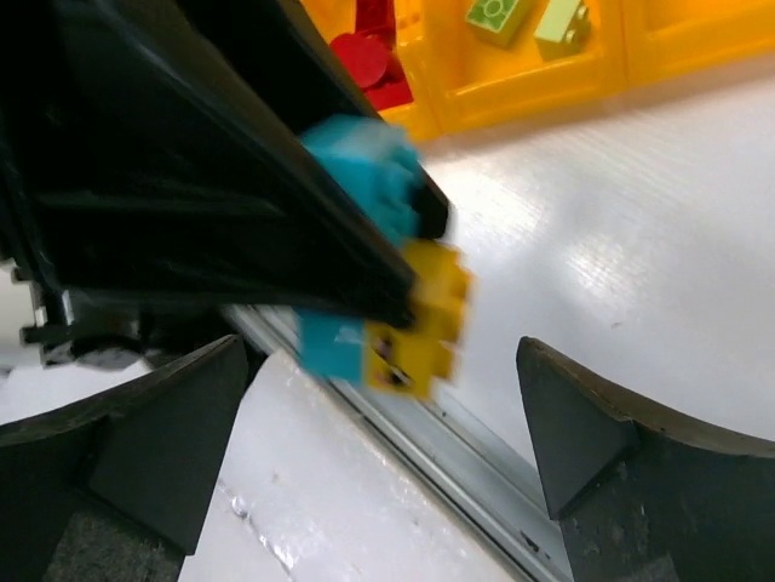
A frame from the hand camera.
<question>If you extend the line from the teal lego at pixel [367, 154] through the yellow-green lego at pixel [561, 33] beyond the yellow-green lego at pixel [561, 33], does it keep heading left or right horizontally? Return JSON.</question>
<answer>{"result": "right"}</answer>
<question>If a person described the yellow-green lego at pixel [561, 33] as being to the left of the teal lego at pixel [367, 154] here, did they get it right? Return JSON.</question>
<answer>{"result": "no"}</answer>
